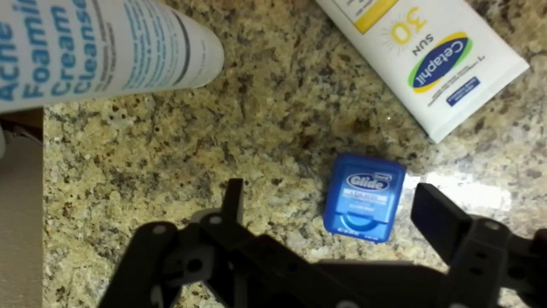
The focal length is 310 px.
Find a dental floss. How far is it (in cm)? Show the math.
Position in the image: (365, 199)
Opposite edges: (354, 237), (372, 158)
Apparent span = √((372 − 354)² + (237 − 158)²) = 81 px
Real span ≈ 4.9 cm
Distance = focal length × real span / apparent span = 310 × 4.9 / 81 = 18.8 cm
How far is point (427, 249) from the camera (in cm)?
20.3
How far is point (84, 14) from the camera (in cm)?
9.1
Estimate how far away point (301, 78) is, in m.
0.194
